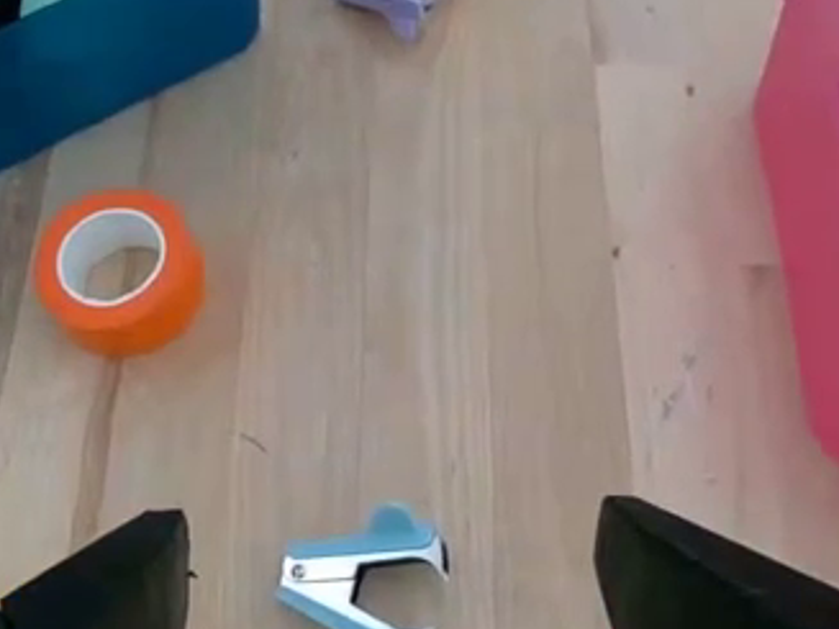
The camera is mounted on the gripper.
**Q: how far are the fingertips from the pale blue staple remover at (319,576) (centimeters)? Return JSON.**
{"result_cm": 16.5}

